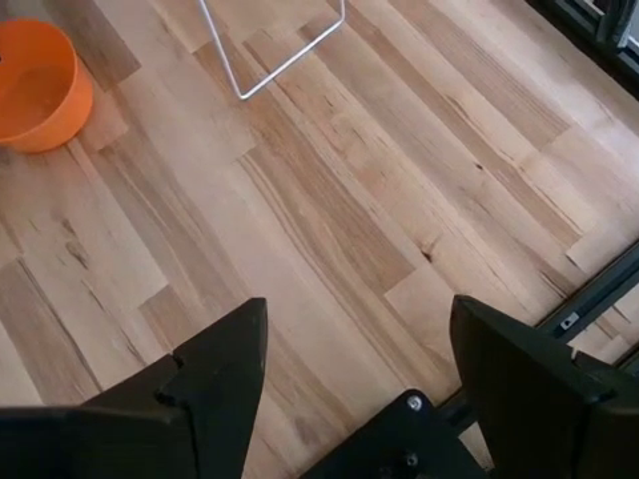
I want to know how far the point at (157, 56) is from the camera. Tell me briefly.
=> It's about 41.2 centimeters away.
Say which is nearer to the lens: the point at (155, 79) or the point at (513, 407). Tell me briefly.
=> the point at (513, 407)
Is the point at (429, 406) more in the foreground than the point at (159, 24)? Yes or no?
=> Yes.
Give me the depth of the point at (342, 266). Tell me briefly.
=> Roughly 34.8 centimeters from the viewpoint.
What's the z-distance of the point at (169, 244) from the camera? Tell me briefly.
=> The depth is 36.4 centimeters.
